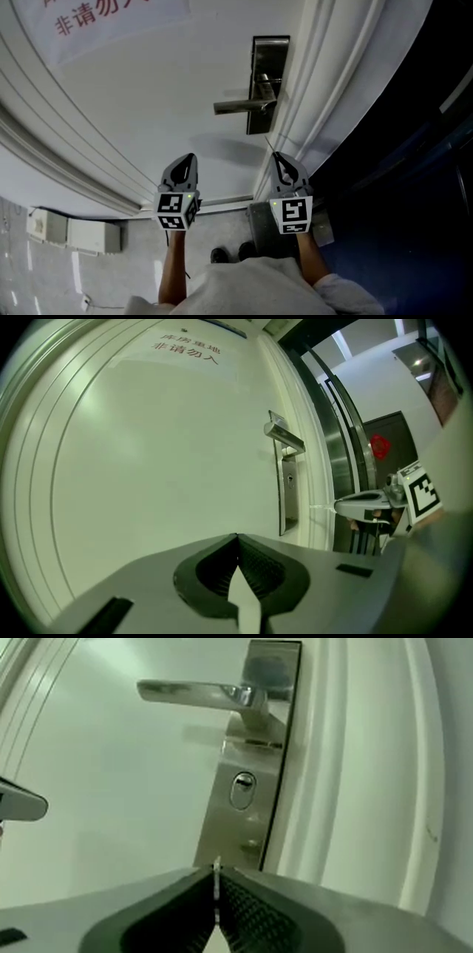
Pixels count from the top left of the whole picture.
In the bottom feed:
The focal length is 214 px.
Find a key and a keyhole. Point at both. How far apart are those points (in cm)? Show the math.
Key: pixel (217, 873), depth ~ 10.0 cm
Keyhole: pixel (244, 785), depth ~ 22.1 cm
Offset across the image ~ 4.3 cm
Depth offset = 22.1 - 10.0 = 12.1 cm
Distance = sqrt(offset across the image**2 + depth offset**2) = sqrt(4.3**2 + 12.1**2) = 12.8 cm
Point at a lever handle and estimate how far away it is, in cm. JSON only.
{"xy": [195, 691], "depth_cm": 19.6}
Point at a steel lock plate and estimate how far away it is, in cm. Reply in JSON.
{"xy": [237, 831], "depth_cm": 21.2}
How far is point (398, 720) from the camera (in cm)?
15.8
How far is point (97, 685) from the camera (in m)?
0.349
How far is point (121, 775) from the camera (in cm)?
27.9
